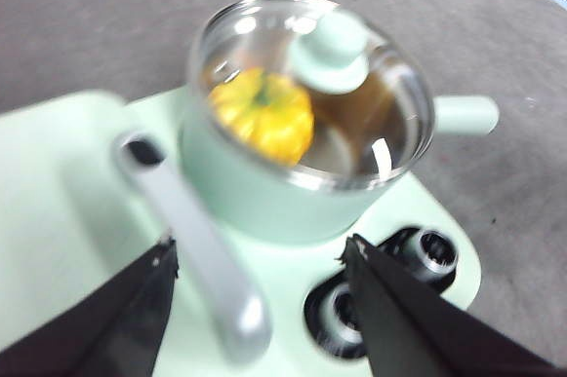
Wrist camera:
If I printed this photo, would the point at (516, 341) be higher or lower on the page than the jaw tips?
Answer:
lower
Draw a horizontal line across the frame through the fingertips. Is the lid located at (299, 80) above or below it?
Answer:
above
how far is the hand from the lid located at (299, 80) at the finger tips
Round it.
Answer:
16 cm
